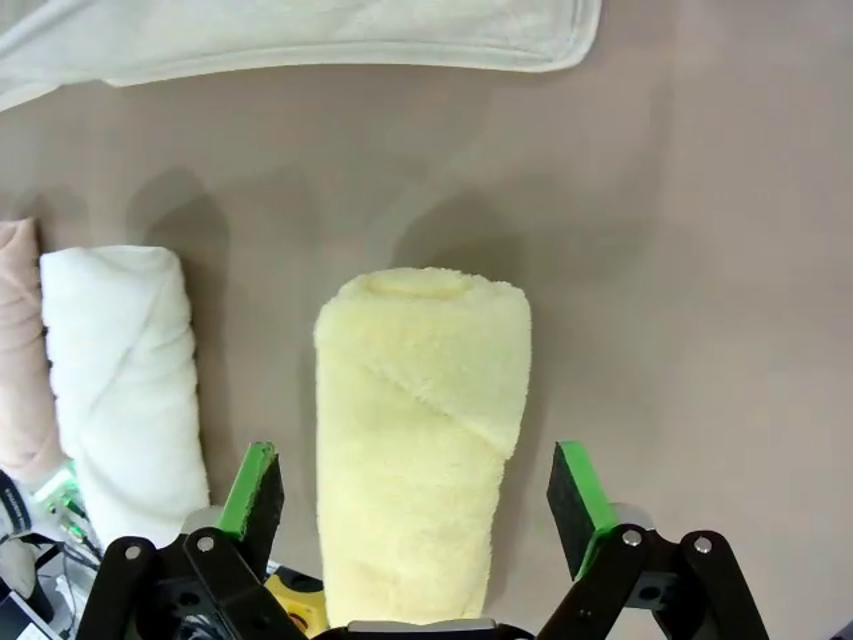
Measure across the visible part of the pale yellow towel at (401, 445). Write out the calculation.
Actual size ≈ 7.5 cm
Endpoints: (316, 447), (516, 444)
Size in pixels = √((516 − 316)² + (447 − 444)²) = 200 px
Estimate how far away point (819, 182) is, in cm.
14.9
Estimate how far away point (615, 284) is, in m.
0.190
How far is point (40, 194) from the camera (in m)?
0.271
